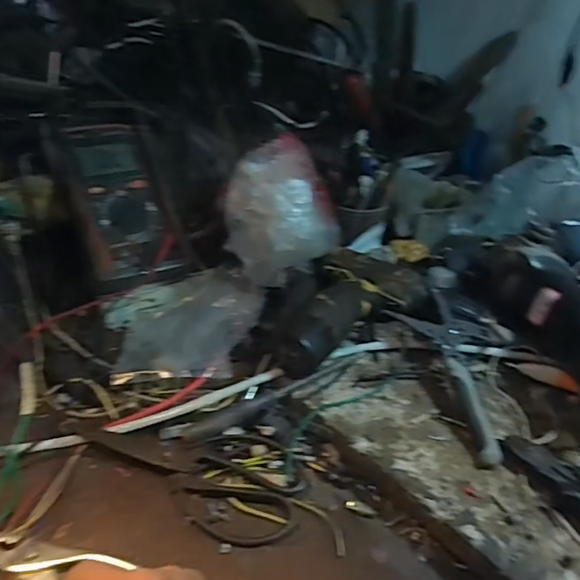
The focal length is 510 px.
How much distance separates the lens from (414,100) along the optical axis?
2.624ft

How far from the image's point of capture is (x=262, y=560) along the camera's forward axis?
36.6 centimetres

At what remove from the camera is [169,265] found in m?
0.546

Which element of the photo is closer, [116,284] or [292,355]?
[292,355]

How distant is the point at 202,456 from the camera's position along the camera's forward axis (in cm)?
42.2

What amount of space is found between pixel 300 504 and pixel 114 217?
0.345 m

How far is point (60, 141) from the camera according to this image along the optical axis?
0.543 metres

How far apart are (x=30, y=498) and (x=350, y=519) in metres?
0.245

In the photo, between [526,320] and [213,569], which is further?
[526,320]

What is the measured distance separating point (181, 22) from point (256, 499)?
2.201 ft

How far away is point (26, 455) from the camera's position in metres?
0.415

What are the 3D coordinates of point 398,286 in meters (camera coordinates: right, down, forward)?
(0.118, -0.003, 0.556)

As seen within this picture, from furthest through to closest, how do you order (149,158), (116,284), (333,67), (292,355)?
(333,67)
(149,158)
(116,284)
(292,355)

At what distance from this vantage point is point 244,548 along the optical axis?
14.58 inches

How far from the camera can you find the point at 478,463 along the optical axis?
1.334 ft

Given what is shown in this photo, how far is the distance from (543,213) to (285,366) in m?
0.459

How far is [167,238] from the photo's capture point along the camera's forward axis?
0.543 meters

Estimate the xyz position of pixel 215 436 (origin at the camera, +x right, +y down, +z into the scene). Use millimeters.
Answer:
(-64, 126, 438)

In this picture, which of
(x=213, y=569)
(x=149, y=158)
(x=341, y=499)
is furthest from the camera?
(x=149, y=158)

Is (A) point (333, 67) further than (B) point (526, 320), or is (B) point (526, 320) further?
(A) point (333, 67)

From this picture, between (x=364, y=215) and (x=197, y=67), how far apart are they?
1.073 feet

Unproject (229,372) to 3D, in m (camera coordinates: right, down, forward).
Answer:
(-0.057, 0.078, 0.482)

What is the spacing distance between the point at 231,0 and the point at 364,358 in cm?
61.3
